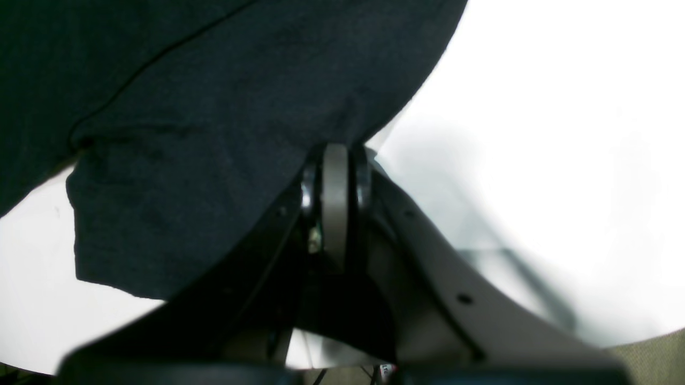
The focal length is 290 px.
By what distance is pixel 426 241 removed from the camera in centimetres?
7.2

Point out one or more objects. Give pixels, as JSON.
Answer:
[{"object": "T-shirt", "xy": [214, 133]}]

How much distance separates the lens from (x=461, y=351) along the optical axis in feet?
0.163
